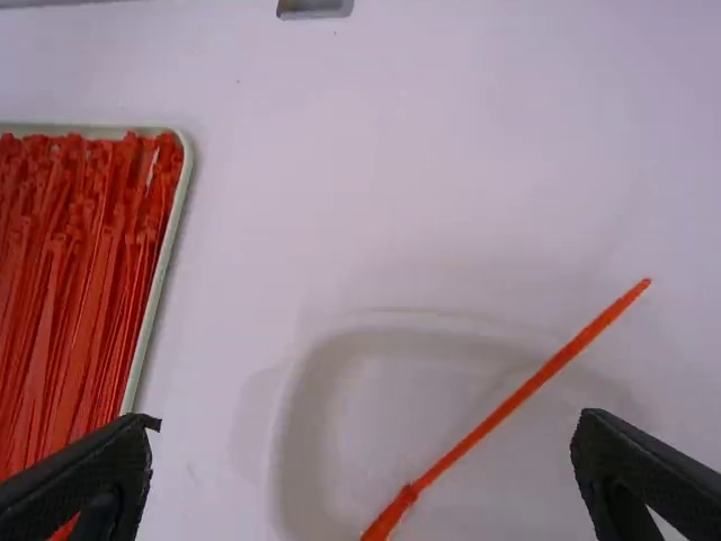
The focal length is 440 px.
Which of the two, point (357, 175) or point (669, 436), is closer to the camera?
point (669, 436)

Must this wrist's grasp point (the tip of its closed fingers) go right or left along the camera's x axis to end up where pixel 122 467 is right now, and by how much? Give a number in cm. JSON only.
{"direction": "left", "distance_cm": 4.7}

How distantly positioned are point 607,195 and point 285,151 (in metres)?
0.218

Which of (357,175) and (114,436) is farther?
(357,175)

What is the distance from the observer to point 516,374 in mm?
251

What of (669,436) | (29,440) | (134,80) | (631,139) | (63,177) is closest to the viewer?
(669,436)

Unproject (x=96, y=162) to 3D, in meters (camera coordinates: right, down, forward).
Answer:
(-0.215, -0.091, 0.355)

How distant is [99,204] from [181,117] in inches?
3.71

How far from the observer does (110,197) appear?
0.336m

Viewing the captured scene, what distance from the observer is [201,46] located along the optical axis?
37.0 cm

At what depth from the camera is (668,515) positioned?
0.219 ft

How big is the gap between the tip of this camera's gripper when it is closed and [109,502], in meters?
0.050

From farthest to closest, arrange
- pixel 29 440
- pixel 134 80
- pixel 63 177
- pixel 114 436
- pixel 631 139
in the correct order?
pixel 134 80 > pixel 63 177 > pixel 29 440 > pixel 631 139 > pixel 114 436

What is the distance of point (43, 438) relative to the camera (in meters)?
0.308

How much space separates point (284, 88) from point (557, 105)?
0.197 meters

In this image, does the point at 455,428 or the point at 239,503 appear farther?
the point at 239,503

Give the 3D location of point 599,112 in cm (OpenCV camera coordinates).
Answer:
(15.0, -10.3, 27.6)

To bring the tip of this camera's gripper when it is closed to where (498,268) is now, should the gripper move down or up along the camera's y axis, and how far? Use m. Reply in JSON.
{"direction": "up", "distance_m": 0.039}

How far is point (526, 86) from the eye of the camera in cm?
29.2

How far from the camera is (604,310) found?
0.250 metres

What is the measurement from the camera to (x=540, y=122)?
0.284 meters

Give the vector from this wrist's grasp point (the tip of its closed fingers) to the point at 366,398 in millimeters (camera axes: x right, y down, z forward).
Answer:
(2, 40, 174)

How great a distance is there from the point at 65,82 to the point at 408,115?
0.322 m

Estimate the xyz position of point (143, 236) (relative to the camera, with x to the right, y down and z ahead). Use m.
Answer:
(-0.154, -0.028, 0.310)

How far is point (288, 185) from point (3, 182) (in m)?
0.260

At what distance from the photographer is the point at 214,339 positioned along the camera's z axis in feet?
1.004

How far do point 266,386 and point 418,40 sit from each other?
0.876 feet
